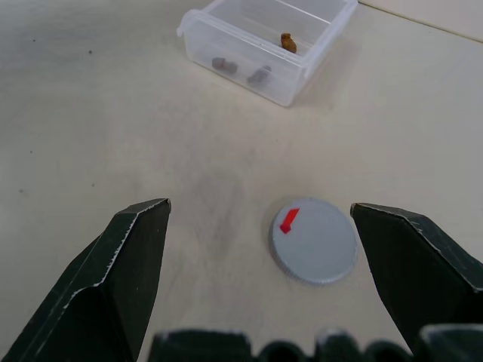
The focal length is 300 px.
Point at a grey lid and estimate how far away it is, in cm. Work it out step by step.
Position in the image: (315, 249)
Opposite edges: (313, 199), (313, 283)
Span in pixels = 283 - 199 = 84 px
True span ≈ 4.6 cm
Depth = focal length · true span / span in pixels = 300 · 4.6 / 84 = 16.4 cm
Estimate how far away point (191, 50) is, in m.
0.241
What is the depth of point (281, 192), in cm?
19.4
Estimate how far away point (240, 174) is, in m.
0.198
